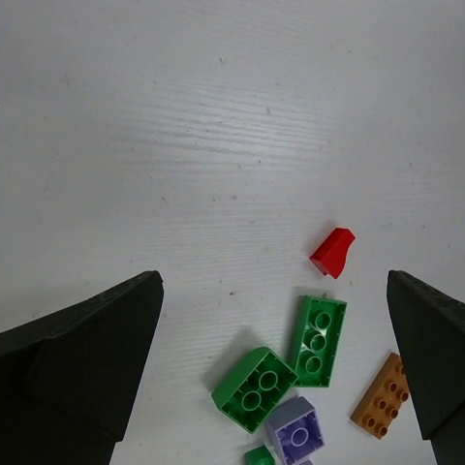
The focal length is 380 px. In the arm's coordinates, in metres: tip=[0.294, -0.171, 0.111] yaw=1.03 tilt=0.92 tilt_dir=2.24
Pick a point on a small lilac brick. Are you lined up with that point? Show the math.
Small lilac brick: at (294, 426)
Going straight down, the gripper lands at: (210, 257)
Error right in the picture: about 0.052 m
Error up in the picture: about -0.117 m
Picture right, in the arm's axes = (cos(yaw), sin(yaw)) = (cos(1.03), sin(1.03)) = (0.515, 0.857)
Picture up, in the arm's axes = (-sin(yaw), cos(yaw)) = (-0.857, 0.515)
Move = error right * picture right + error up * picture up = 0.052 * (0.515, 0.857) + (-0.117) * (-0.857, 0.515) = (0.127, -0.016) m
Goal = tip + move = (0.294, -0.171) + (0.127, -0.016) = (0.421, -0.187) m
Length of the move = sqrt(0.127^2 + (-0.016)^2) = 0.128 m
Lined up (within 0.02 m)? 0.128 >= 0.02, so no
